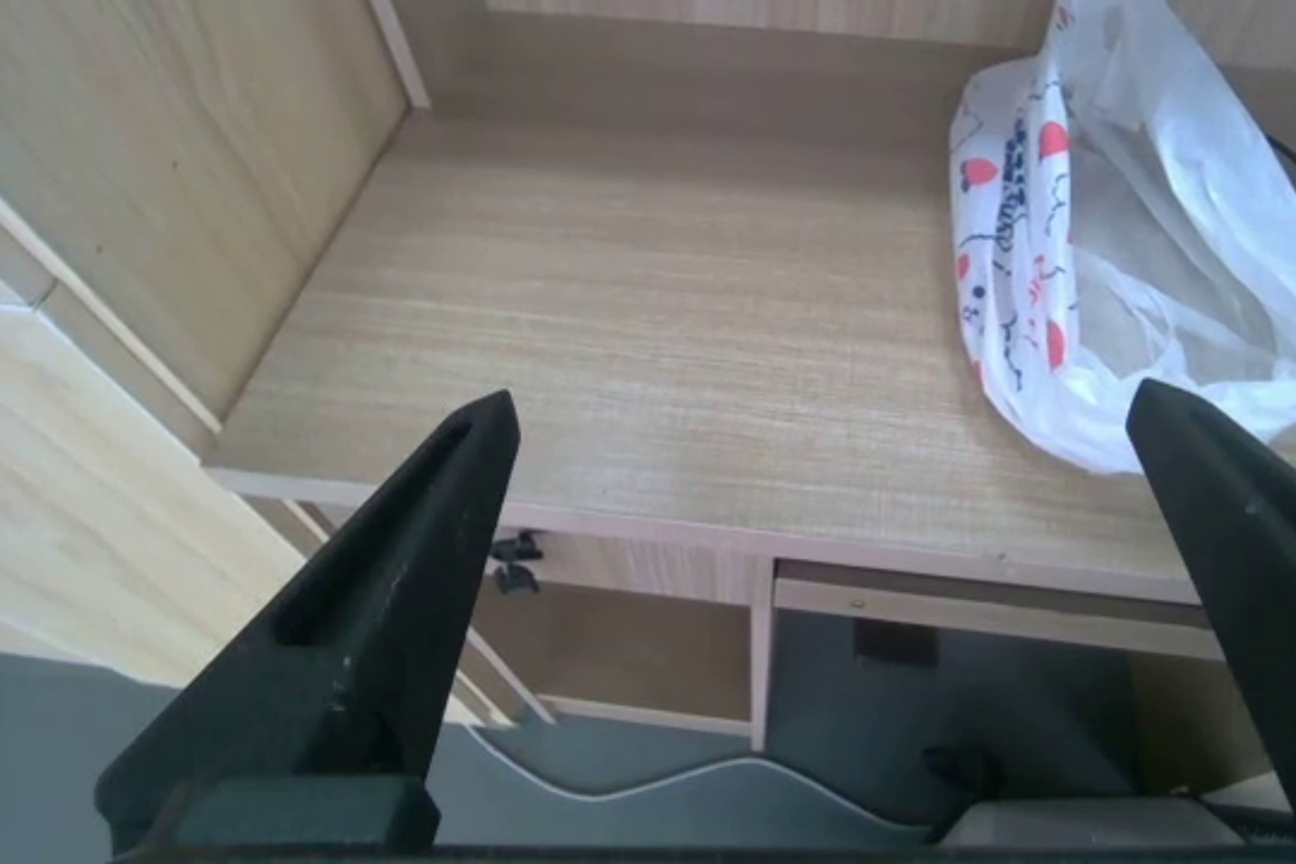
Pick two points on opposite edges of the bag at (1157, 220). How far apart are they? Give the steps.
Physical span ~ 20.5 cm
Opposite edges: (959, 314), (1281, 163)
Apparent span = sqrt((1281 - 959)**2 + (314 - 163)**2) = 356 px
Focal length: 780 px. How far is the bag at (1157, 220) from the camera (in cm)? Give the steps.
Depth = focal length * physical span / apparent span = 780 * 20.5 / 356 = 44.9 cm
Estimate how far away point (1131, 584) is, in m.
0.417
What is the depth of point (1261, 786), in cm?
78.8
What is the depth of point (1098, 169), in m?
0.536
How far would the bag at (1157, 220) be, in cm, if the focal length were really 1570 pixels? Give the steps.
Depth = focal length * physical span / apparent span = 1570 * 20.5 / 356 = 90.4 cm
